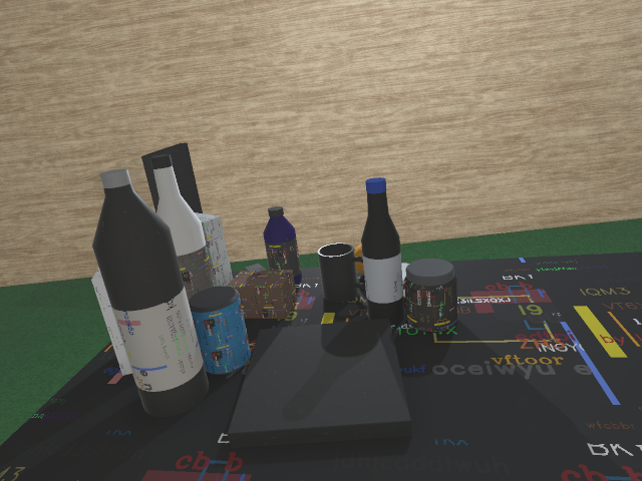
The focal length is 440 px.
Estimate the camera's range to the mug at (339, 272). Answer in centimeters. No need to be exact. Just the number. 78
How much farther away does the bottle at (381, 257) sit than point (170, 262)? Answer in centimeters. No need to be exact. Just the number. 14
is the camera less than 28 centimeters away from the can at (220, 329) No
